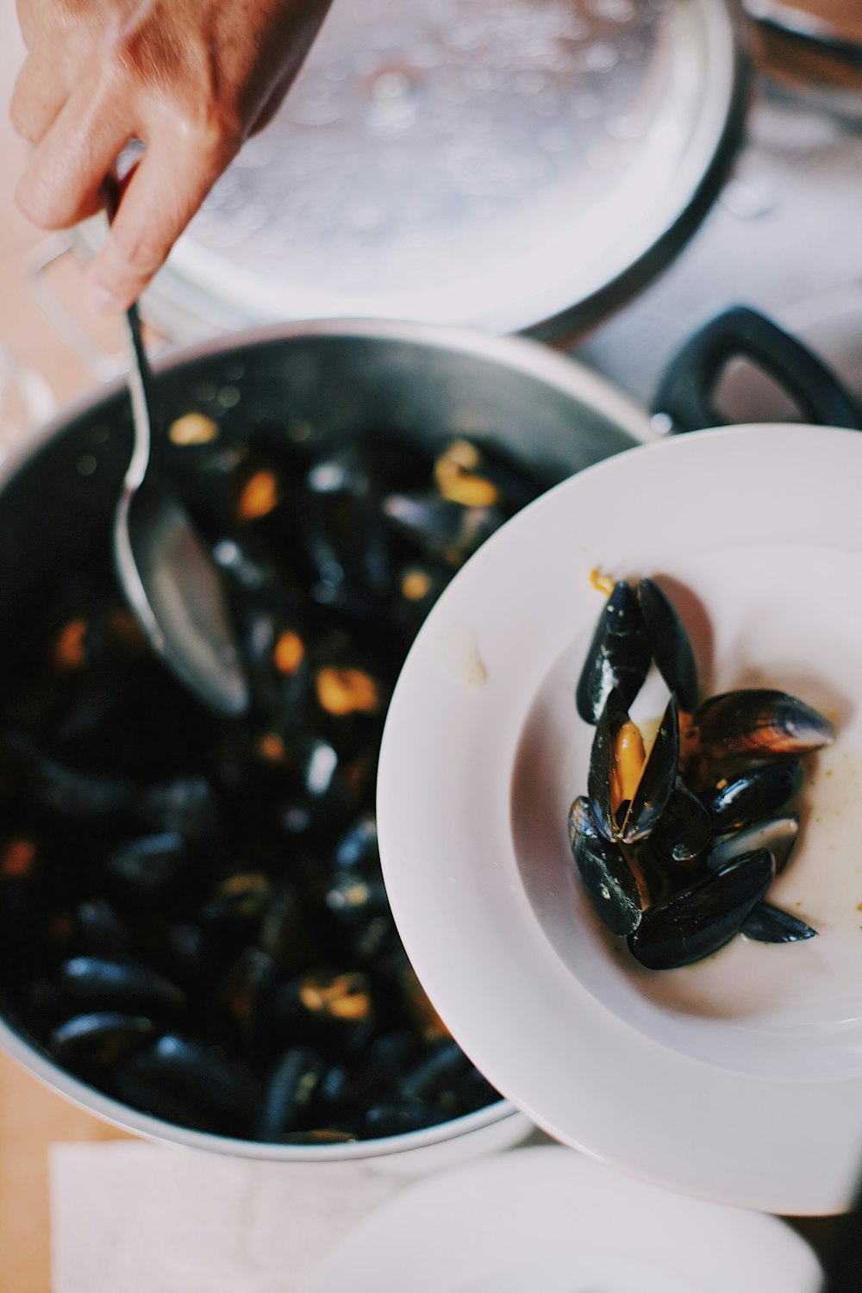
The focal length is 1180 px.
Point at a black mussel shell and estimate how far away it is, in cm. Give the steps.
Location: (654, 780)
Edge pixels: (634, 842), (675, 697)
Span in the image = sqrt((675 - 634)**2 + (842 - 697)**2) = 151 px
Actual span ~ 4.6 cm
Depth = focal length * actual span / span in the image = 1180 * 4.6 / 151 = 35.9 cm
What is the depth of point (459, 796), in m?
0.357
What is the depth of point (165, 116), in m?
0.401
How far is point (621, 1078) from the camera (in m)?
0.329
